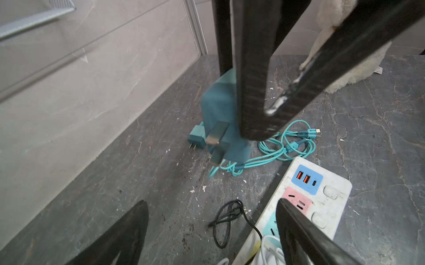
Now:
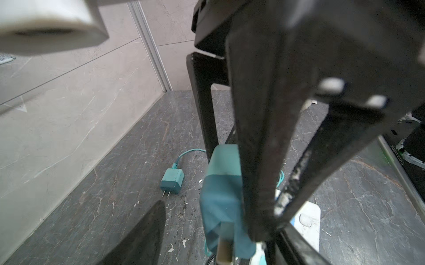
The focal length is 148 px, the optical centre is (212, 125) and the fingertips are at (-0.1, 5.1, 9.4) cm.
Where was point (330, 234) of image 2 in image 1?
[358, 212]
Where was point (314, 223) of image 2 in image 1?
[340, 197]
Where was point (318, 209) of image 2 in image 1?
[350, 185]
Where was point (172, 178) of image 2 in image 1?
[198, 133]
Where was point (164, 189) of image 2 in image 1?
[191, 142]
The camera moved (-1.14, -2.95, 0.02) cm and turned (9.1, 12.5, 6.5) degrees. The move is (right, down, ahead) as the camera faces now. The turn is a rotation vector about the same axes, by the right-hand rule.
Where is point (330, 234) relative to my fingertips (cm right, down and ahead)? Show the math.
Match in image 1: (358, 212)
Lens distortion: small, but non-square pixels can throw off triangulation
Depth by eye ≈ 23.3 cm
Right of the camera ≈ 18.5 cm
Down from the camera ≈ 16.0 cm
Offset = (right, down, depth) − fingertips = (18.5, 16.0, 23.3) − (-0.1, 5.1, 9.4) = (18.6, 10.9, 13.9) cm
If I closed now, would that point be between the fingertips? no
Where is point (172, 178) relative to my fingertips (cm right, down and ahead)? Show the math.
Match in image 1: (198, 133)
Lens distortion: small, but non-square pixels can throw off triangulation
Depth by eye ≈ 33.1 cm
Right of the camera ≈ -9.1 cm
Down from the camera ≈ 11.0 cm
Offset = (right, down, depth) − fingertips = (-9.1, 11.0, 33.1) − (-0.1, 5.1, 9.4) = (-9.0, 5.9, 23.7) cm
If I closed now, would that point be between the fingertips? no
